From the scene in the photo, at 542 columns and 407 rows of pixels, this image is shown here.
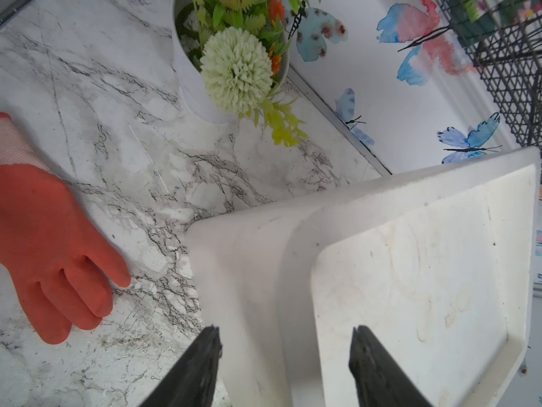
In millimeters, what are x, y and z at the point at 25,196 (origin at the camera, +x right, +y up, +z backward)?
(-249, 6, -243)

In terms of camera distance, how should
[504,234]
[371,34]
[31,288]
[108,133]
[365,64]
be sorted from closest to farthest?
[504,234], [31,288], [108,133], [371,34], [365,64]

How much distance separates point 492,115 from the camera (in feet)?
1.095

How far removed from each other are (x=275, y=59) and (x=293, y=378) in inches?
10.49

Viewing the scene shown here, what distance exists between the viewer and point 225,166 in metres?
0.347

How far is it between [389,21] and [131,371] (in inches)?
20.91

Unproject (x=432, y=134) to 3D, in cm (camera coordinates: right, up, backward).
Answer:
(29.4, 11.8, -40.4)

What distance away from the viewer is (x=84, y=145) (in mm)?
277

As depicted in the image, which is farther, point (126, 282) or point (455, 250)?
point (126, 282)

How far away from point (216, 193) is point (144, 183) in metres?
0.092

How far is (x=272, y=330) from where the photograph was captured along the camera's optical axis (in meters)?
0.086

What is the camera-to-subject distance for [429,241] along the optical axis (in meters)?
0.168

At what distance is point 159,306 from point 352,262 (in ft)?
0.883

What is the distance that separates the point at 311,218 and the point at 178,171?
0.918 ft

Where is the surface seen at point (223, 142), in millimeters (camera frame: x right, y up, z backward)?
(-70, 85, -349)

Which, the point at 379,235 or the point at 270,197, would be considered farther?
the point at 270,197

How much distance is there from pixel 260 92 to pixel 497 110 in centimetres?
36.3

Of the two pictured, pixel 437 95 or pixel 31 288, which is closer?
pixel 31 288

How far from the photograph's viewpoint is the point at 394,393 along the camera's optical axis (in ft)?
0.190

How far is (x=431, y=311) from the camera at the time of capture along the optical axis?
16.4 centimetres

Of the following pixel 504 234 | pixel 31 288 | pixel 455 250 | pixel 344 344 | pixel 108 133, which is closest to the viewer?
pixel 344 344

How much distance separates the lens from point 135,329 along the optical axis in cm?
28.7

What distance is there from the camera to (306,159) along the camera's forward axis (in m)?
0.415
